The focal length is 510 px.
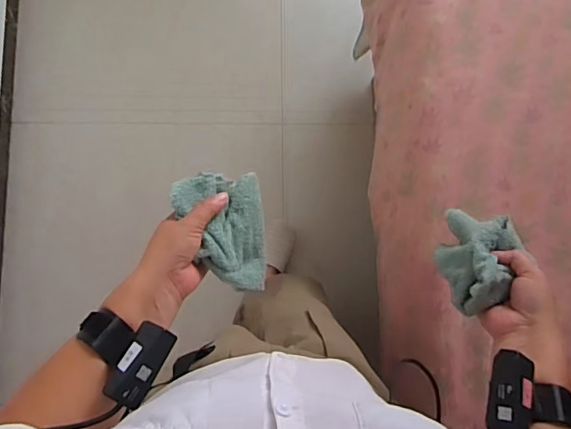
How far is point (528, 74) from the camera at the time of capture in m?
1.04

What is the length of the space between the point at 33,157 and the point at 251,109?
0.70m

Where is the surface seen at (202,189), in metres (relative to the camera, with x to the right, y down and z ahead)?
(-0.088, -0.027, 0.526)

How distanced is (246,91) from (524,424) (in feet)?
4.33

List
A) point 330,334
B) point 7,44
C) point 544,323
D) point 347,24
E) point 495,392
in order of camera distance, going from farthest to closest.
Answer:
point 347,24 → point 7,44 → point 330,334 → point 544,323 → point 495,392

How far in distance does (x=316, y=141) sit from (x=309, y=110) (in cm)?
11.1

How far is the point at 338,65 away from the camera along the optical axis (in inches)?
63.89

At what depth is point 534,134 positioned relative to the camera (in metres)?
1.01

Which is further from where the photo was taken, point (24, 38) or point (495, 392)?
point (24, 38)

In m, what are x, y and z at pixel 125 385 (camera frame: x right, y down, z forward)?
(-0.131, 0.140, 0.402)

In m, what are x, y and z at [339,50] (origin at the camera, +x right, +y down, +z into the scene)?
(0.164, -0.516, 1.635)

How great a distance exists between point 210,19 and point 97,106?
1.539 ft

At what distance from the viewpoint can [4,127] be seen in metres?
1.42

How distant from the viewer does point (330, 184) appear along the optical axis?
1512 millimetres

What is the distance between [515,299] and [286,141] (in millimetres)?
1049

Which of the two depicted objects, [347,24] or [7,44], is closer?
[7,44]

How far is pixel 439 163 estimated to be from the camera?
100.0 centimetres

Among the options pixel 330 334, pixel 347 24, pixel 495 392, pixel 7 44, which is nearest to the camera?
pixel 495 392

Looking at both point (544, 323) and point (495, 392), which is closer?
point (495, 392)

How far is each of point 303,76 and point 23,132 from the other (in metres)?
0.90

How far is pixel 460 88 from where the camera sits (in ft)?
3.36

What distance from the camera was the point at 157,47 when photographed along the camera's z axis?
1.64m

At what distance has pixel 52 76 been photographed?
1568 mm
